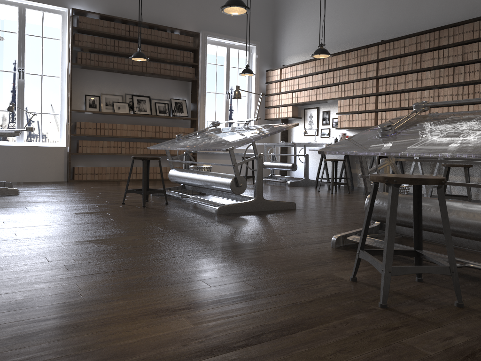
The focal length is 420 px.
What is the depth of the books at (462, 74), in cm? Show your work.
Endpoints: (461, 65), (462, 81)
True size ≈ 21.8 cm
Size in pixels = √((462 - 461)² + (81 - 65)²) = 16 px
Depth = focal length · true size / size in pixels = 420 · 21.8 / 16 = 572.2 cm
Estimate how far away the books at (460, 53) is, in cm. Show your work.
Endpoints: (459, 45), (459, 61)
True size ≈ 22.0 cm
Size in pixels = 61 - 45 = 16 px
Depth = focal length · true size / size in pixels = 420 · 22.0 / 16 = 577.5 cm
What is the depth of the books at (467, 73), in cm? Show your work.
Endpoints: (467, 64), (466, 81)
True size ≈ 22.1 cm
Size in pixels = √((467 - 466)² + (81 - 64)²) = 17 px
Depth = focal length · true size / size in pixels = 420 · 22.1 / 17 = 546.0 cm
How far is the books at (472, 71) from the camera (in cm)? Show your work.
Endpoints: (471, 64), (471, 80)
True size ≈ 21.8 cm
Size in pixels = 80 - 64 = 16 px
Depth = focal length · true size / size in pixels = 420 · 21.8 / 16 = 572.2 cm
